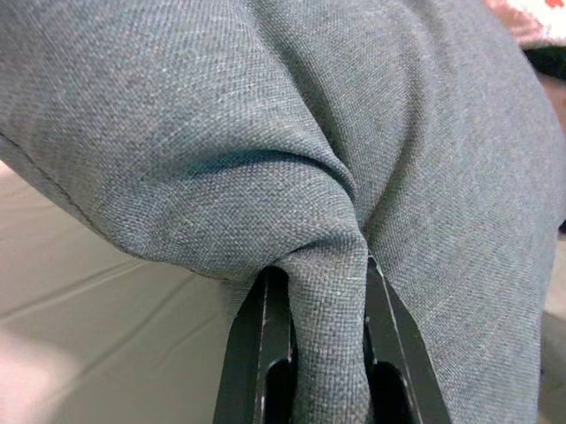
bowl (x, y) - Bowl not visible.
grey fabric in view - Yep.
